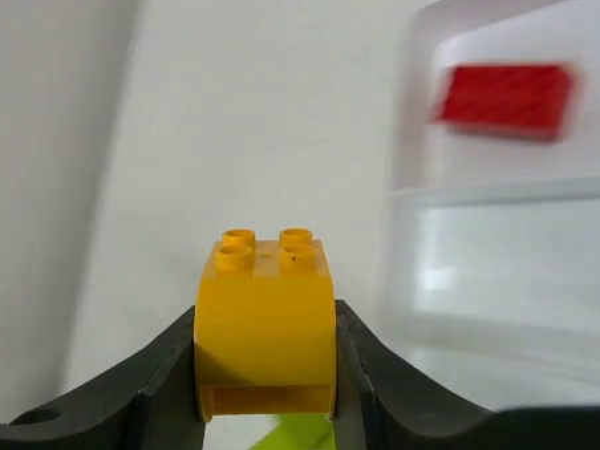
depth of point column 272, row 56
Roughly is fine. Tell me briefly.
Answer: Roughly 0.45 metres.
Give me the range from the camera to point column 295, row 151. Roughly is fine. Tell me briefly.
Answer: The camera is 0.41 metres from point column 295, row 151.
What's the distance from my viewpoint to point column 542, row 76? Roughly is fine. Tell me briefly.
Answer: 0.24 metres.
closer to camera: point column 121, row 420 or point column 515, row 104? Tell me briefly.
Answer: It looks like point column 121, row 420 is nearer.
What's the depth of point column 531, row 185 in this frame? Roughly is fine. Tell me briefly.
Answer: 0.25 metres from the camera.
